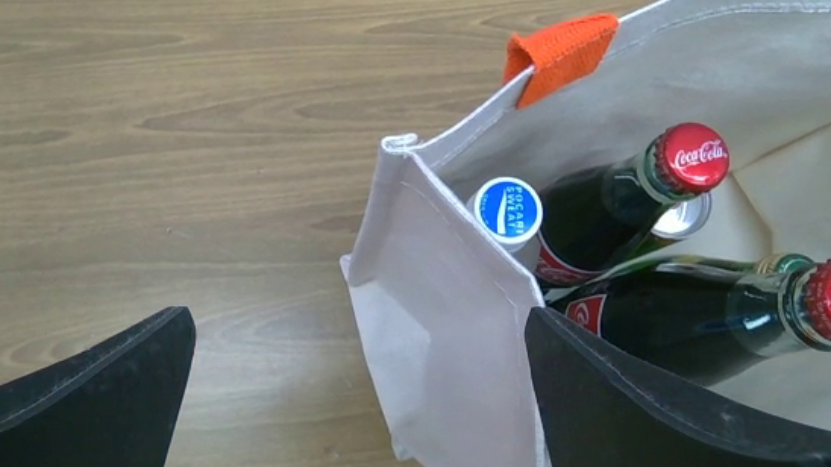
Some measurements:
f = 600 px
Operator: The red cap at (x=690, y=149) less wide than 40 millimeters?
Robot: yes
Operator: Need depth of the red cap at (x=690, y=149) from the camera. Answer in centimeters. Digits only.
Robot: 22.0
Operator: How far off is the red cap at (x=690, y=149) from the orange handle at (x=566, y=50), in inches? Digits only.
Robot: 2.4
